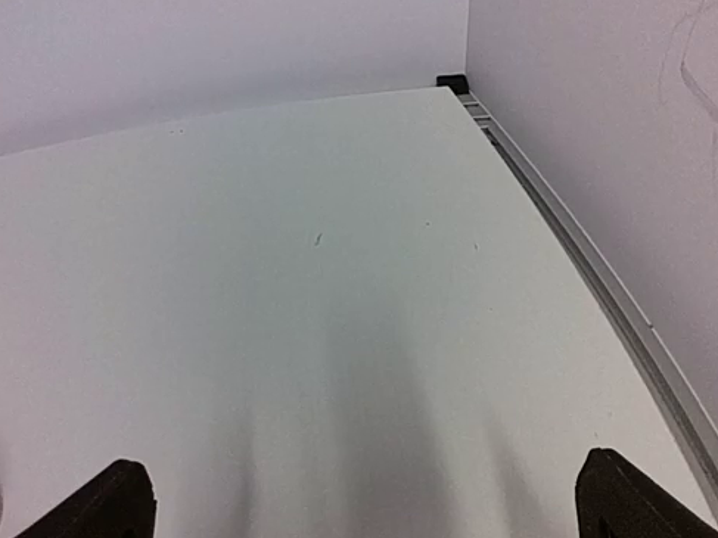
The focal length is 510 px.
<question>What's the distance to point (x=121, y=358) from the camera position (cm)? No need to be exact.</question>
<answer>23</answer>
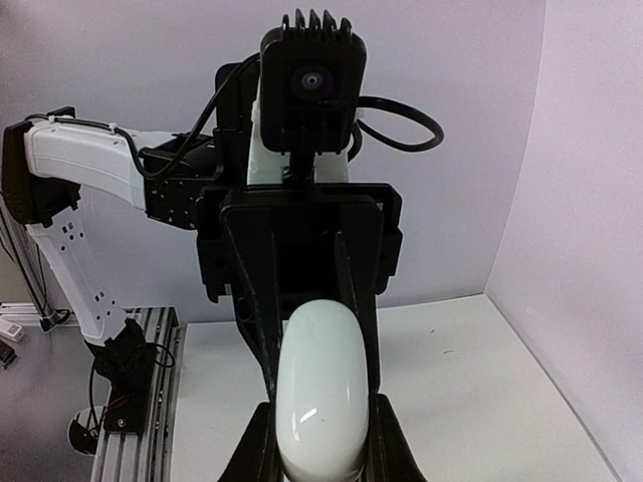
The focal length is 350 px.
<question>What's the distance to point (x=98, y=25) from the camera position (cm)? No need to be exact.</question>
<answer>39</answer>
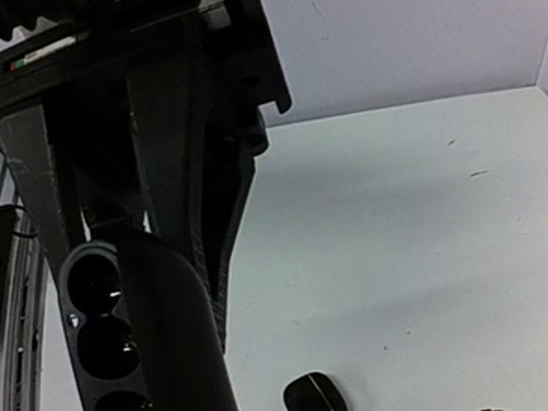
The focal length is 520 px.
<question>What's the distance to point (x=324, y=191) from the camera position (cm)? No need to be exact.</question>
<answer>59</answer>
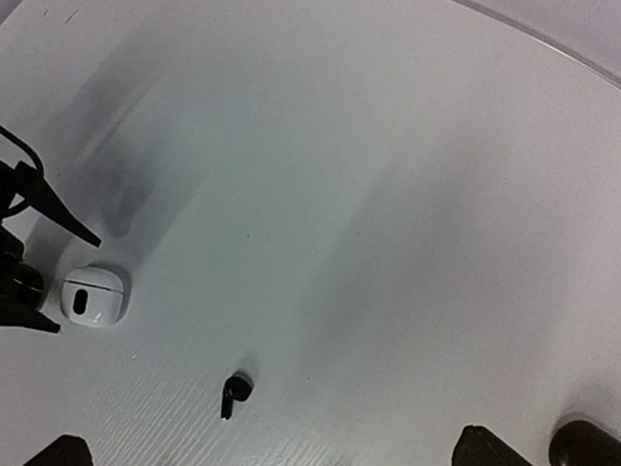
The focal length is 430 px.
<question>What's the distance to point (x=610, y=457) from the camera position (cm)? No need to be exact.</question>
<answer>21</answer>
